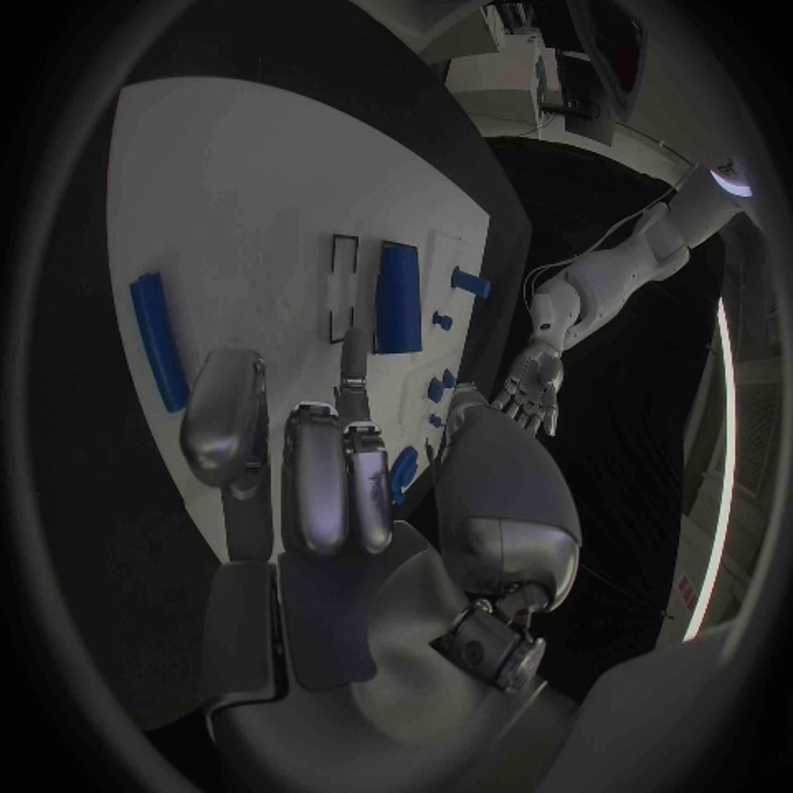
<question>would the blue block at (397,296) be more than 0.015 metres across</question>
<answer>Yep</answer>
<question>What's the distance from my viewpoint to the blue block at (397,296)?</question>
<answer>0.144 metres</answer>
